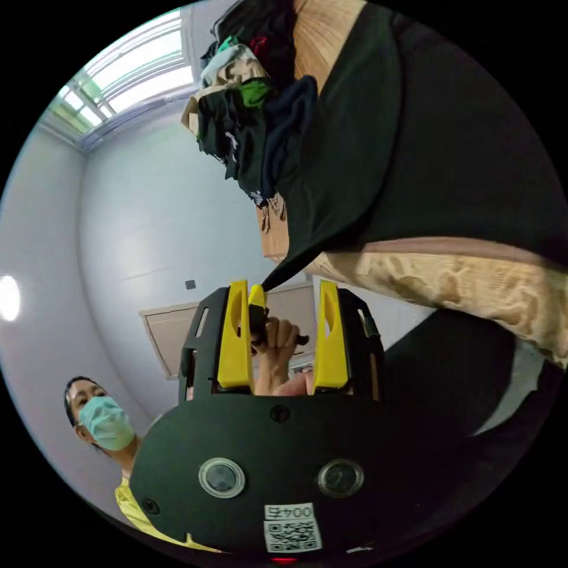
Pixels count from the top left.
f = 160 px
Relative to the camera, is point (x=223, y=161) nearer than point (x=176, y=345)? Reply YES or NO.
YES
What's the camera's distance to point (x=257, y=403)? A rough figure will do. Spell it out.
Five centimetres
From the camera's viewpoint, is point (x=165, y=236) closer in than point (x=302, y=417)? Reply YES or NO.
NO
